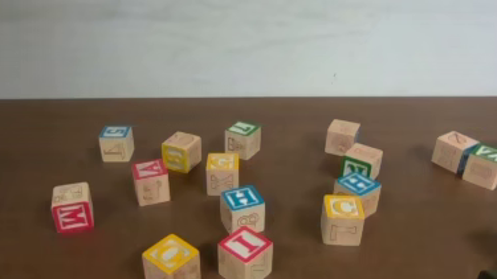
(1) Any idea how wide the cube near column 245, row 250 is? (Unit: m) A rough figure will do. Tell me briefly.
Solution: The cube near column 245, row 250 is approximately 0.04m in width.
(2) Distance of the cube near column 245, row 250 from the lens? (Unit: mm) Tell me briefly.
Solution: Relative to the camera, the cube near column 245, row 250 sits at a depth of 313mm.
